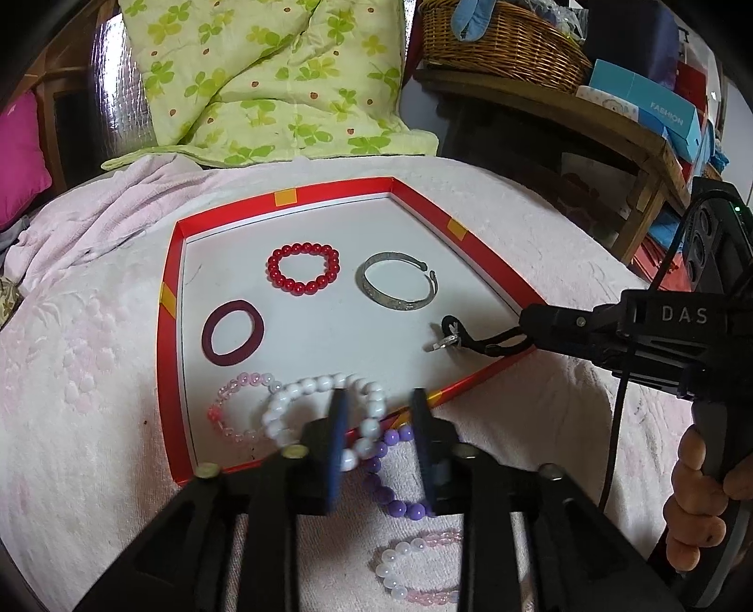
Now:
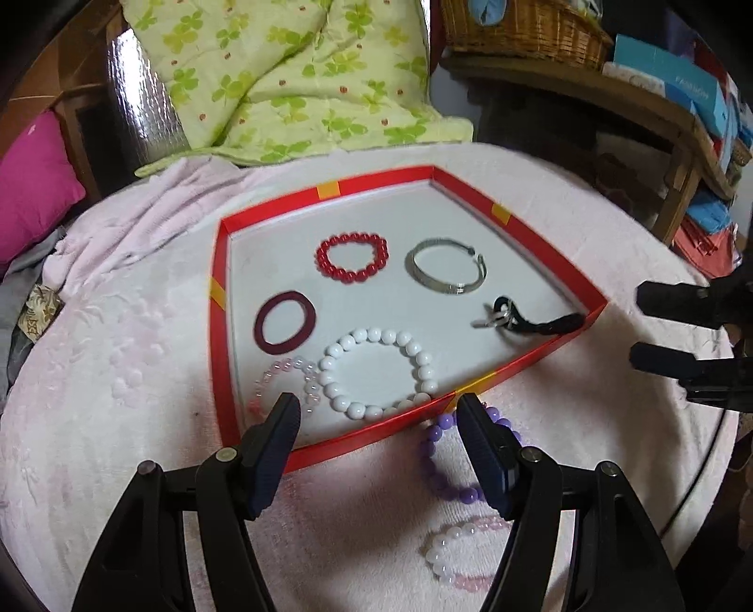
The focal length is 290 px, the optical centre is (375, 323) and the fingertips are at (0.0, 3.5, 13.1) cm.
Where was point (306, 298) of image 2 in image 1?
[255, 308]
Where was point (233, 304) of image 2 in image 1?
[183, 312]
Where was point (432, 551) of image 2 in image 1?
[381, 566]
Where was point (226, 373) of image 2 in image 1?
[173, 383]
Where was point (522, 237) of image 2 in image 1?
[476, 253]
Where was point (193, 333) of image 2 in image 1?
[144, 339]
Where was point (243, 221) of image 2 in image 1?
[199, 225]
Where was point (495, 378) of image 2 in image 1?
[440, 398]
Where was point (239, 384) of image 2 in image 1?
[186, 394]
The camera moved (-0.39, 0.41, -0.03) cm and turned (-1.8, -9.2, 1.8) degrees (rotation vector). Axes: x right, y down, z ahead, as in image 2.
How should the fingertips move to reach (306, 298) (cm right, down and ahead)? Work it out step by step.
Same point in image 1: (255, 308)
Lens distortion: small
With the camera's turn undone = (255, 308) rotated by (1.8, 9.2, -1.8) degrees = (306, 303)
Shift in y = 303 − 298 = 5 px, too small to triangulate
Depth by eye ≈ 20.9 cm
Right of the camera = (x − centre x) × depth / focal length = (306 − 375) × 20.9 / 290 = -5.0 cm
Down from the camera = (y − centre y) × depth / focal length = (298 − 323) × 20.9 / 290 = -1.8 cm
Offset = (right, down, depth) − fingertips = (-5.0, -1.8, 20.9) − (0.0, 3.5, 13.1) = (-5.0, -5.3, 7.8) cm
Between the fingers? no
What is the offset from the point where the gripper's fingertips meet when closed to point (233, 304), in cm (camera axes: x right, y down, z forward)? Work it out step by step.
Same point in image 1: (183, 312)
Lens distortion: too large to triangulate
Depth by eye ≈ 21.5 cm
Right of the camera ≈ -11.6 cm
Down from the camera ≈ -1.5 cm
Offset = (right, down, depth) − fingertips = (-11.6, -1.5, 21.5) − (0.0, 3.5, 13.1) = (-11.6, -5.0, 8.4) cm
Between the fingers? no
